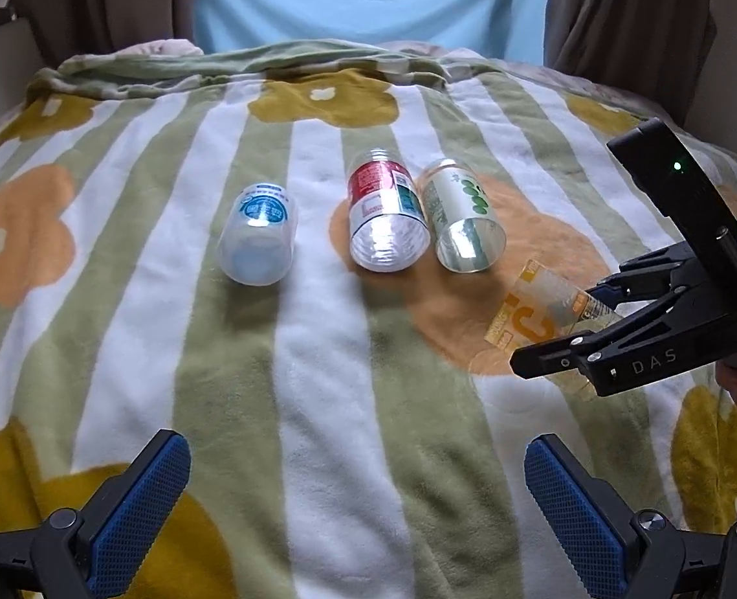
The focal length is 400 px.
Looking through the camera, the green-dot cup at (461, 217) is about 30.8 cm away.
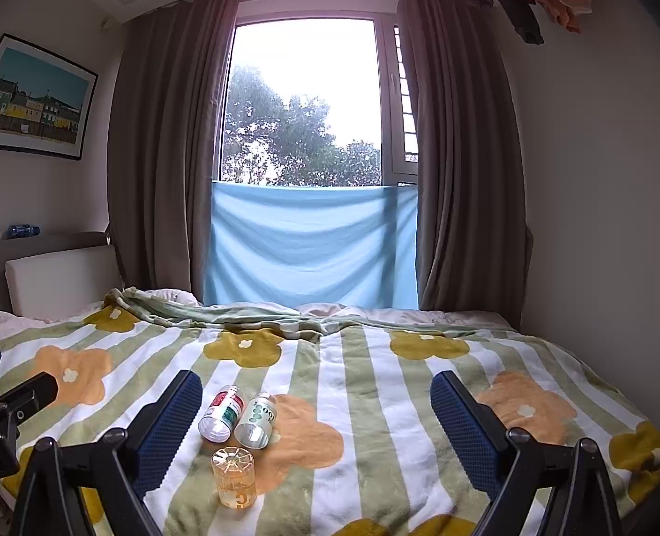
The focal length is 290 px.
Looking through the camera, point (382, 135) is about 137.0 cm away.
